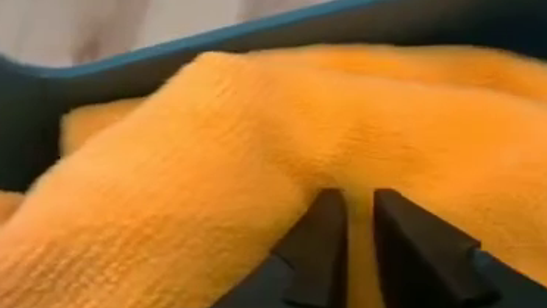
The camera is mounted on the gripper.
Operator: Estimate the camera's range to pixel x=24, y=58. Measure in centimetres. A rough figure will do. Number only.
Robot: 19
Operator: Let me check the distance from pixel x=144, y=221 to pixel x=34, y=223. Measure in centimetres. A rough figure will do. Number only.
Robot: 2
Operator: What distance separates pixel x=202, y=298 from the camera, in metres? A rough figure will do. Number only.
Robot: 0.09
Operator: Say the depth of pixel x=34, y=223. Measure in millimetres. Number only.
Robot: 90
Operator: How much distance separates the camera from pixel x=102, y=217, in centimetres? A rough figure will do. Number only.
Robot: 9
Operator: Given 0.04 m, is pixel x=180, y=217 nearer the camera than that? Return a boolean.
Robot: False
